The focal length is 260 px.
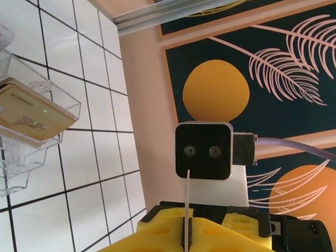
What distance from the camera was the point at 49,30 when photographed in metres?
0.455

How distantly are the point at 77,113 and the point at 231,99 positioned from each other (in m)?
0.402

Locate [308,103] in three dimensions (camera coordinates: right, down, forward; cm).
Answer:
(35.5, -5.8, 64.7)

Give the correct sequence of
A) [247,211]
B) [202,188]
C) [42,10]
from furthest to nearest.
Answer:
[42,10] → [202,188] → [247,211]

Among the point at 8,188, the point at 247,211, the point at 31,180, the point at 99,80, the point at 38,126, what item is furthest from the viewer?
the point at 99,80

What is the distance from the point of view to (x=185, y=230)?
0.076 meters

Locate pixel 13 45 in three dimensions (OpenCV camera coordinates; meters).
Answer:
(-0.212, -0.110, 0.377)

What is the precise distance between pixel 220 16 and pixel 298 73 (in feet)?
0.854

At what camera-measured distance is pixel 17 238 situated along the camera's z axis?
31.9 cm

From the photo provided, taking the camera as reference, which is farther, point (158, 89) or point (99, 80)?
point (158, 89)

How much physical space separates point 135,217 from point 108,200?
4.79 inches

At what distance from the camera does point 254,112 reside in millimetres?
684

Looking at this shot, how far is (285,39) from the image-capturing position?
67.0 centimetres

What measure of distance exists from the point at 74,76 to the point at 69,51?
4.5 centimetres

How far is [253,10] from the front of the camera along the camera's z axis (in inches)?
27.46

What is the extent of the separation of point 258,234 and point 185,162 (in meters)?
0.077

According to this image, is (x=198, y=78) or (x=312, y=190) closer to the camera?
(x=312, y=190)

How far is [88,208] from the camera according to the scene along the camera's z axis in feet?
1.503

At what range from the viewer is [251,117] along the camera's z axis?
685mm

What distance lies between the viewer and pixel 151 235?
75 millimetres

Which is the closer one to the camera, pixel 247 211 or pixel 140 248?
pixel 140 248

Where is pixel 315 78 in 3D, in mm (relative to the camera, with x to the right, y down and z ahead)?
(372, -120, 644)

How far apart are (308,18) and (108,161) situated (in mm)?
601
